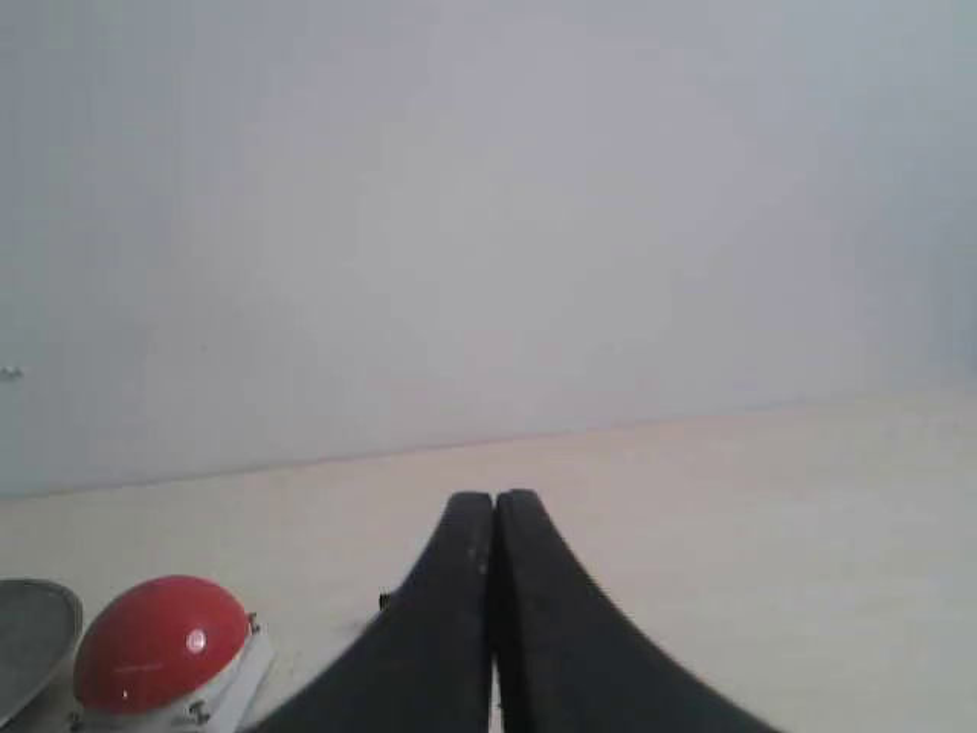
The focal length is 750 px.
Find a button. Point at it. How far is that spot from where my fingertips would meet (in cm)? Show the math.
Where the fingertips would meet: at (495, 549), depth ≈ 12.0 cm
Button: at (161, 646), depth ≈ 39.5 cm
Forward = object depth - fingertip depth = 39.5 - 12.0 = 27.5 cm
Right of the fingertips ≈ -17.1 cm
Down from the fingertips ≈ 12.7 cm
Distance = √(forward² + right² + down²) = √(27.5² + (-17.1)² + 12.7²) = 34.8 cm
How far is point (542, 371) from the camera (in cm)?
69.2
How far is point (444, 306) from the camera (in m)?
0.666
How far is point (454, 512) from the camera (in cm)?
10.7
